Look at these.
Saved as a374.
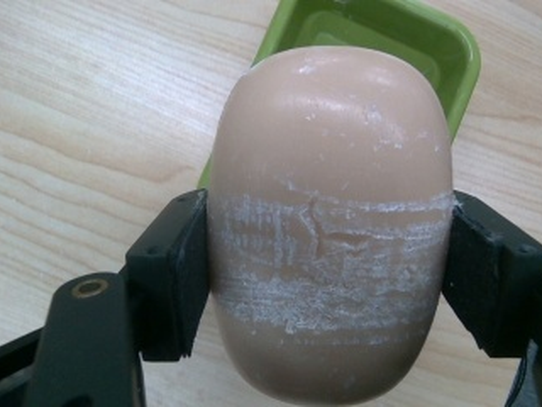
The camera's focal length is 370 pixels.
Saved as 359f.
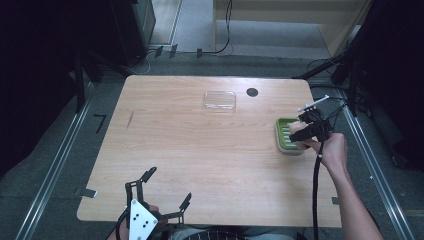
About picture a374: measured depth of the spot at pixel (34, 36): 0.194 m
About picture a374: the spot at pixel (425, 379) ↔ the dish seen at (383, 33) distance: 0.172 m
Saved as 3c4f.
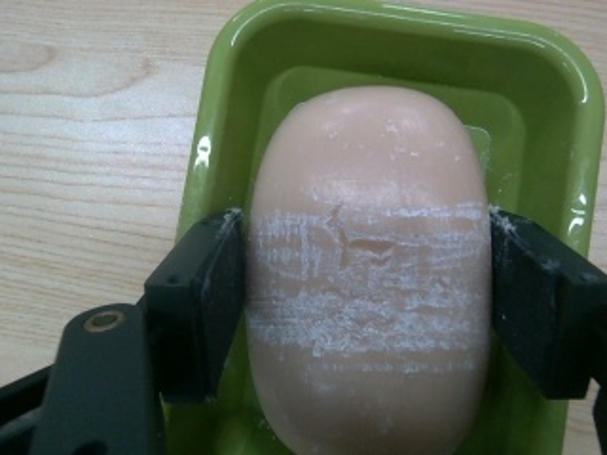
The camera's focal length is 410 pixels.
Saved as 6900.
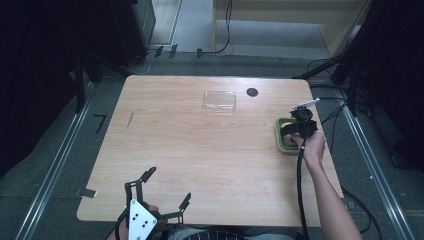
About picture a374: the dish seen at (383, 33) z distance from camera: 0.168 m
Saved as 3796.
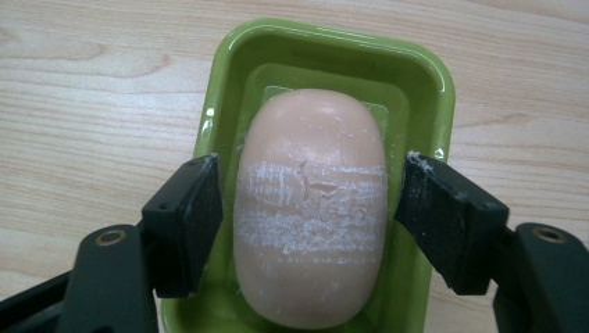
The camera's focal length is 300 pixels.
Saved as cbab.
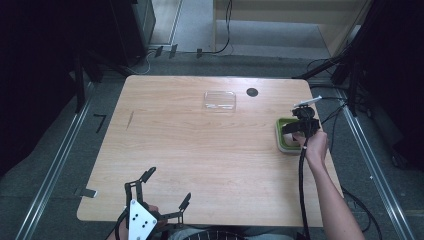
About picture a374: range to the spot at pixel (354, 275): 0.066 m
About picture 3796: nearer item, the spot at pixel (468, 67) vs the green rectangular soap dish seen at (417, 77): The green rectangular soap dish seen at (417, 77)
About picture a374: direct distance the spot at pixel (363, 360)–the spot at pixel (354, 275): 0.018 m
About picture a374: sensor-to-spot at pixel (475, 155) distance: 0.184 m
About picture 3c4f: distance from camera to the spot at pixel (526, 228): 0.077 m
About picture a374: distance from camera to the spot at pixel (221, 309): 0.079 m
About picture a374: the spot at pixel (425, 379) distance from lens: 0.181 m
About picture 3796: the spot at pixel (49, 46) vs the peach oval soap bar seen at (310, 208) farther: The spot at pixel (49, 46)
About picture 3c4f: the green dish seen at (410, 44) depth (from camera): 0.092 m
